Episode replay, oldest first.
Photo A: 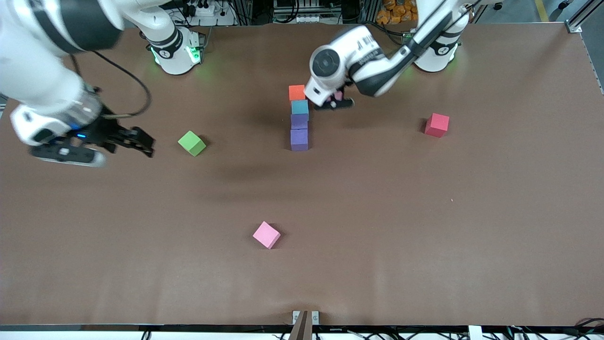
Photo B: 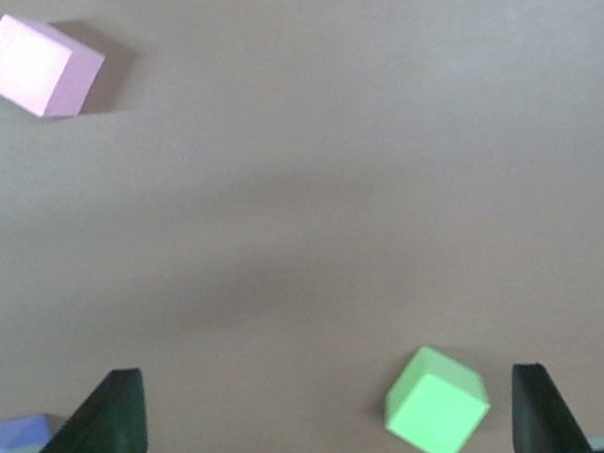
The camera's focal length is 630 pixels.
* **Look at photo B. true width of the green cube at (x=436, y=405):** 7.8 cm.
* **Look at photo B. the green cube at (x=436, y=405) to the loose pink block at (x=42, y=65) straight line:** 42.0 cm.
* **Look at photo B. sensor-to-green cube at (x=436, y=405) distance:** 51.5 cm.
